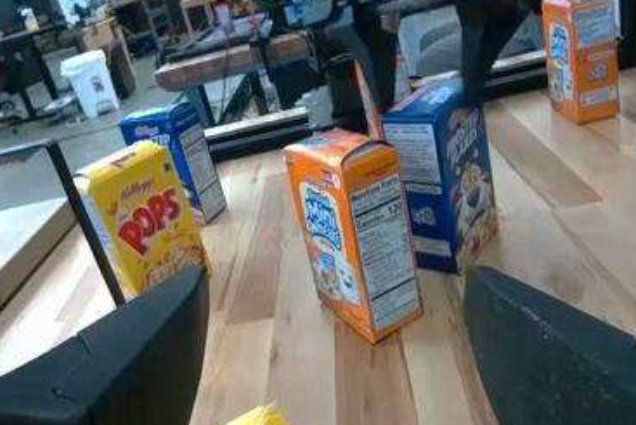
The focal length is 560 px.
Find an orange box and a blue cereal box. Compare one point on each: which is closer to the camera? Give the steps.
Orange box: at (342, 165), depth ≈ 31.6 cm
Blue cereal box: at (168, 124), depth ≈ 55.4 cm
Depths: 31.6 < 55.4
Closer to the camera: orange box
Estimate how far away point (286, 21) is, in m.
1.904
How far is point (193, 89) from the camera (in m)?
1.841
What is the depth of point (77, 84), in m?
4.397
